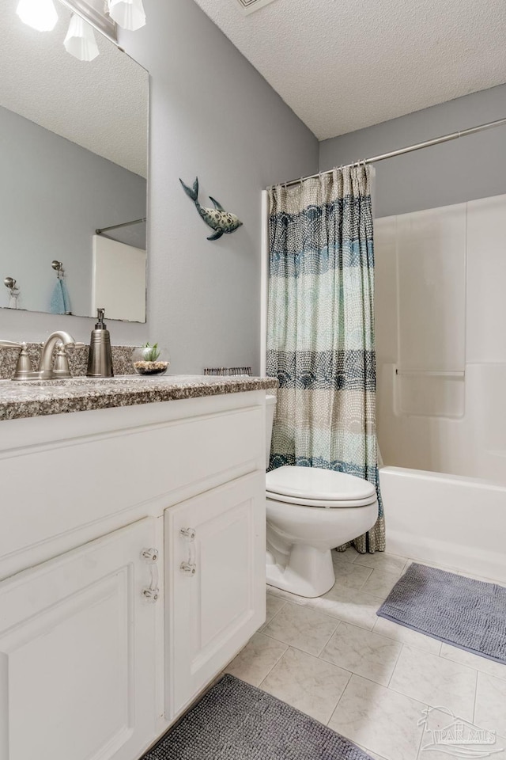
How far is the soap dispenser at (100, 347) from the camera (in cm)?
127.4
